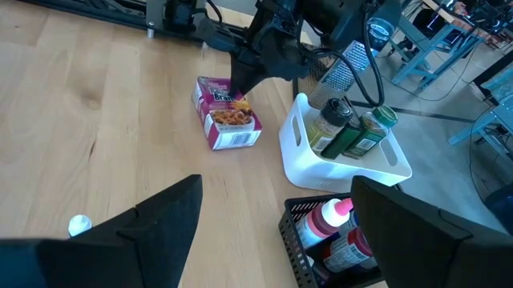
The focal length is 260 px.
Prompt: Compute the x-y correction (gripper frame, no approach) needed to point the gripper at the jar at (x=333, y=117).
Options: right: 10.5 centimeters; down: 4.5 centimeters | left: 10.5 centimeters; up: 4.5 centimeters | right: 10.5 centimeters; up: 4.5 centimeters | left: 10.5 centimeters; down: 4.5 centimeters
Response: right: 10.5 centimeters; down: 4.5 centimeters

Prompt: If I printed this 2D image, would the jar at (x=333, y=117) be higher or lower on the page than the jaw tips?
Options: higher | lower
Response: higher

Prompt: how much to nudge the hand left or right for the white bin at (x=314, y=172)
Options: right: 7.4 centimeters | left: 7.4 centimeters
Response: right: 7.4 centimeters

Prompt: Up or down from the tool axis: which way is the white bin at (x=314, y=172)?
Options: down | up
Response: down

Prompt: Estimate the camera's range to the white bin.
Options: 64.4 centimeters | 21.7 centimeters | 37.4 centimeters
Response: 37.4 centimeters

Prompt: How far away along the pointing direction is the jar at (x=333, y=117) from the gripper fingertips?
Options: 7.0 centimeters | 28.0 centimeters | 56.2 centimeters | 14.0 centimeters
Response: 28.0 centimeters

